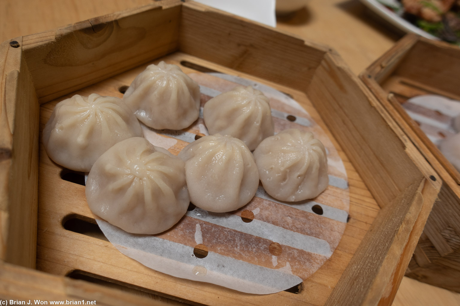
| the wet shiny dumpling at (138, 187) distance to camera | 18 centimeters |
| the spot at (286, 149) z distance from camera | 23 centimeters |
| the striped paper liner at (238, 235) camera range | 21 centimeters |
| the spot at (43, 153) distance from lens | 21 centimeters |
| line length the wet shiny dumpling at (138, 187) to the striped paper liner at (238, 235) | 7 centimeters |
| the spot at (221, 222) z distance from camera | 21 centimeters |
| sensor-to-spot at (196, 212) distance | 21 centimeters |
